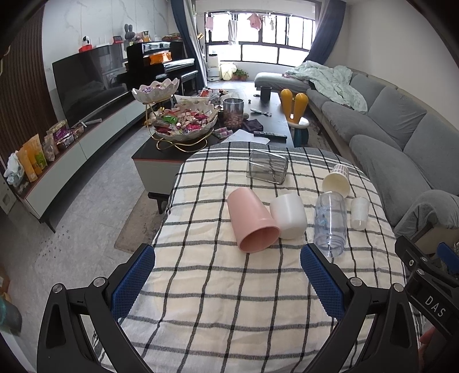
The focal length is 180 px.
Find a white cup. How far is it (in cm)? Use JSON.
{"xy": [289, 211], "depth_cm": 30.0}
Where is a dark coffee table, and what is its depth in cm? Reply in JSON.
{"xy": [166, 151], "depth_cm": 69.8}
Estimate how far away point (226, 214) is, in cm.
36.5
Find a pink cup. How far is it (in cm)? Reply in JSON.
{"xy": [252, 220], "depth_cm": 27.5}
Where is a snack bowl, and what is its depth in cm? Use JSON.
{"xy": [186, 126], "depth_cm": 66.2}
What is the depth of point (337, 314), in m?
0.055
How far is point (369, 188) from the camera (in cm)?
41.4
